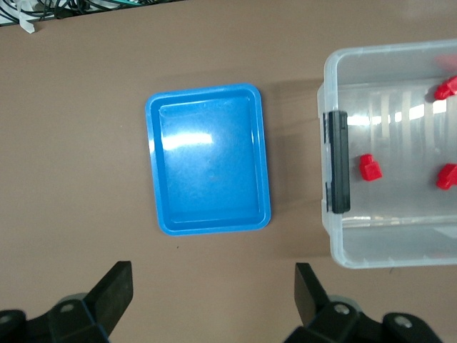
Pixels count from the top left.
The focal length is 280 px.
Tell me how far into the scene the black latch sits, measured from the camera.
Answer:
Around 47.5 cm.
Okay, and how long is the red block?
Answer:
Around 5.7 cm.
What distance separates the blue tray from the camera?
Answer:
Around 66.0 cm.
